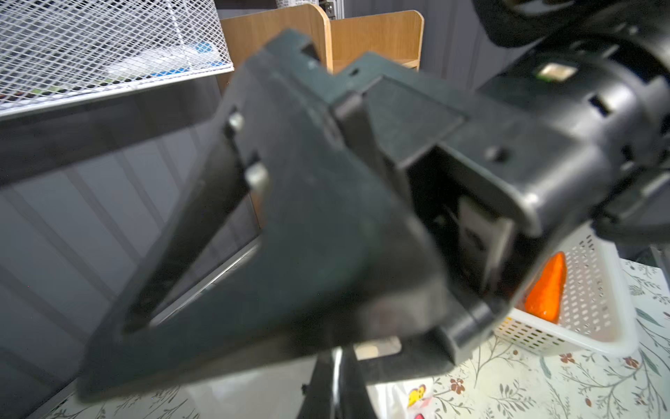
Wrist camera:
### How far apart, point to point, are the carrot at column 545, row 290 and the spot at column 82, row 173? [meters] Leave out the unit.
0.694

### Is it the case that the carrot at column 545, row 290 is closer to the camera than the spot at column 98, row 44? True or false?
False

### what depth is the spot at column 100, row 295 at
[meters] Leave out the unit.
0.381

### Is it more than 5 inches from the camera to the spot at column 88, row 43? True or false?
True

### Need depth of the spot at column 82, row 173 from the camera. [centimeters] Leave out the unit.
32.7

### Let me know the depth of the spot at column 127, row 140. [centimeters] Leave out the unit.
35.5

